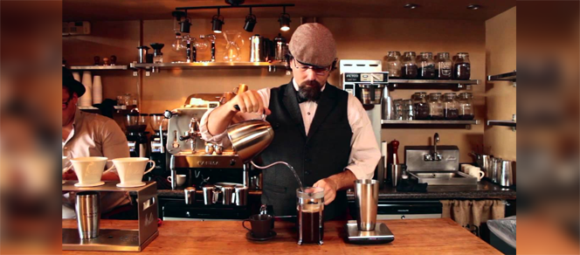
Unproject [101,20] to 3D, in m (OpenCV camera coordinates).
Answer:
(-1.99, -1.13, 4.24)

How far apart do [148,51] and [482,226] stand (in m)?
3.60

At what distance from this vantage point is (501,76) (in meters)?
3.32

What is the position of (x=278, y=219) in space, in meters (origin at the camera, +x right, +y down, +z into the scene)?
(-0.05, 0.42, 1.84)

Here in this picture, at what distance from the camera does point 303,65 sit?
6.25 ft

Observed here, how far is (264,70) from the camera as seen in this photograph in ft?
13.8

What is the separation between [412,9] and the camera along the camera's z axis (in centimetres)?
377

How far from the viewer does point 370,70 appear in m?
3.75

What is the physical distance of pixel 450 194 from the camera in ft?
10.9

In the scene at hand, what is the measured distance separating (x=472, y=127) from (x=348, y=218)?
2760mm

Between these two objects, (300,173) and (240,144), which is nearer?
(240,144)

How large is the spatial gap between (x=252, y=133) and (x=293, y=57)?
0.52m

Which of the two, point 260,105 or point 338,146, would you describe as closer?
point 260,105

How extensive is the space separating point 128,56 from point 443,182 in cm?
338

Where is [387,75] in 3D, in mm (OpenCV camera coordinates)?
(870, -464, 3590)

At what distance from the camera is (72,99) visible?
213cm

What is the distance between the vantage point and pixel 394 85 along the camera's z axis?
407 centimetres

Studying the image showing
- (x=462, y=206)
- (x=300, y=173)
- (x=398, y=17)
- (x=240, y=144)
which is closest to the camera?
(x=240, y=144)

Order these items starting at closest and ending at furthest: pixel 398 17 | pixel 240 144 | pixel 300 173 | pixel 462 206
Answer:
1. pixel 240 144
2. pixel 300 173
3. pixel 462 206
4. pixel 398 17

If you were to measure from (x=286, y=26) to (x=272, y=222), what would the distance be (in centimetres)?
246

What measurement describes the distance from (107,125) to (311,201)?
4.51ft

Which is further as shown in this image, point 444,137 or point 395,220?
point 444,137

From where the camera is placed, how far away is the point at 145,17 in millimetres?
4086
